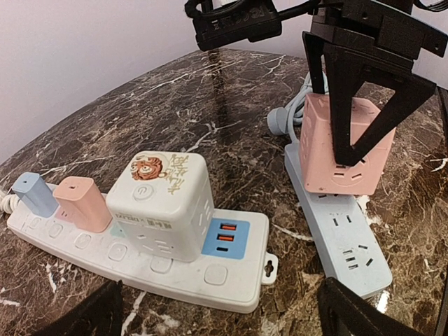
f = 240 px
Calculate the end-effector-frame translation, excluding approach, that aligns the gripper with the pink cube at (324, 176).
7.2 cm to the right / 1.7 cm up

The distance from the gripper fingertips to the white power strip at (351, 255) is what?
~11.3 cm

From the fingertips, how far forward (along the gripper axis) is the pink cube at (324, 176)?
~8.1 cm

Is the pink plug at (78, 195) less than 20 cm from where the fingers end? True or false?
True

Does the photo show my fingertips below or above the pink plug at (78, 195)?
Below

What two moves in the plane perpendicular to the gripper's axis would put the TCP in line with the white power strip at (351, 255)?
9.6 cm to the right / 3.3 cm down

